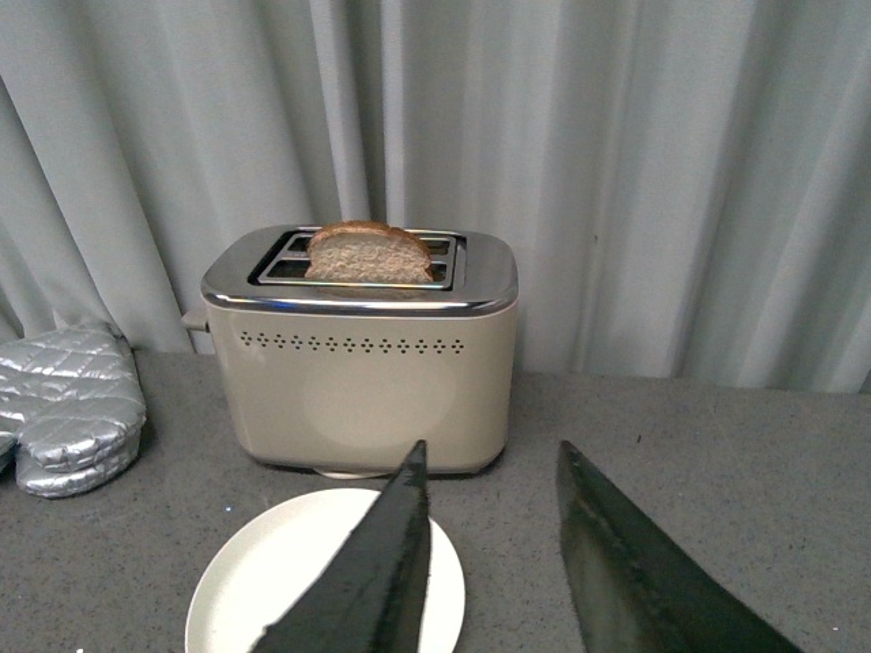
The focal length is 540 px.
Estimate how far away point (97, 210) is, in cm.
56.5
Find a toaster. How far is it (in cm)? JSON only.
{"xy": [343, 373], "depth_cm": 41.9}
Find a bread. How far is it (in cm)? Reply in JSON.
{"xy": [349, 252], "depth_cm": 40.2}
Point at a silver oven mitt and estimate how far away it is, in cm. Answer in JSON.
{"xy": [71, 395], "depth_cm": 54.2}
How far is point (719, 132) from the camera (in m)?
0.482
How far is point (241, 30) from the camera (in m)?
0.476
